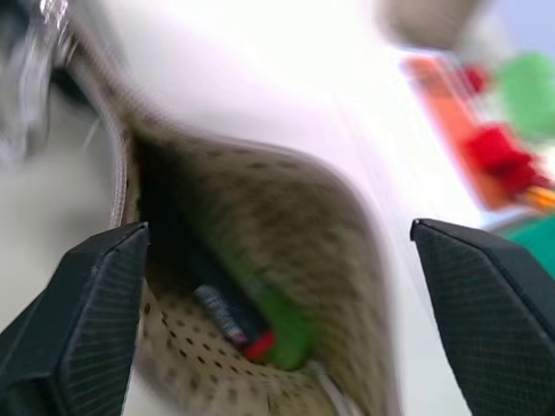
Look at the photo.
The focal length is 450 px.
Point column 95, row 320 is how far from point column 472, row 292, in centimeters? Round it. approximately 6 cm
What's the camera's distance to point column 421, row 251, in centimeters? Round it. approximately 10 cm
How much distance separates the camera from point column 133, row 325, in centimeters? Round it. approximately 9 cm
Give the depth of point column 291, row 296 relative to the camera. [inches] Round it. approximately 9 in
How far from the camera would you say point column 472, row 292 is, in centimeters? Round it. approximately 8 cm
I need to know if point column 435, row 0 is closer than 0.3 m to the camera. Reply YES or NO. NO
